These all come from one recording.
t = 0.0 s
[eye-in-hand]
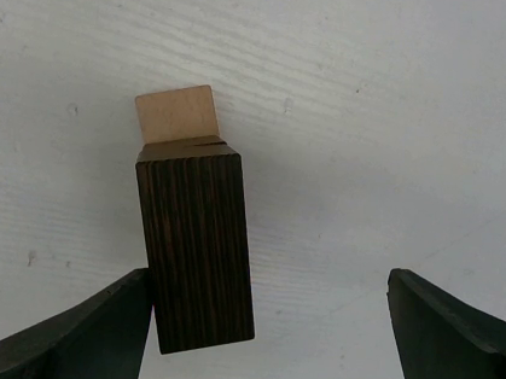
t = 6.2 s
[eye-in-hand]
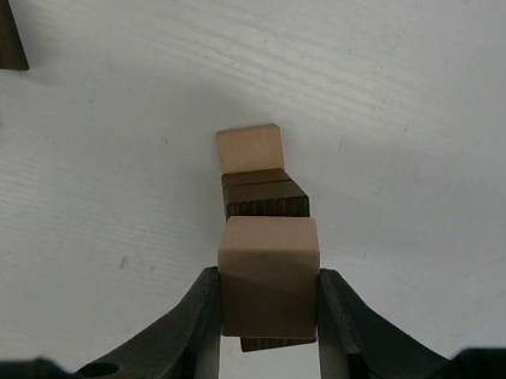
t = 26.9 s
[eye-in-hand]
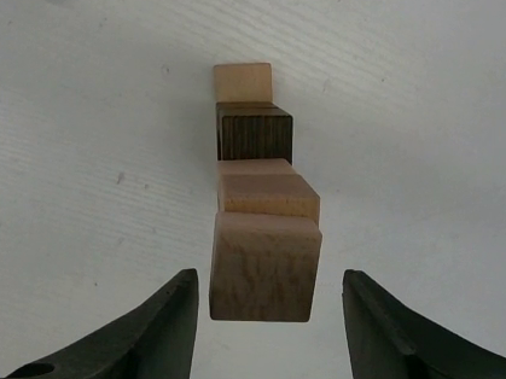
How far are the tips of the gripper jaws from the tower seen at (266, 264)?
1.6 cm

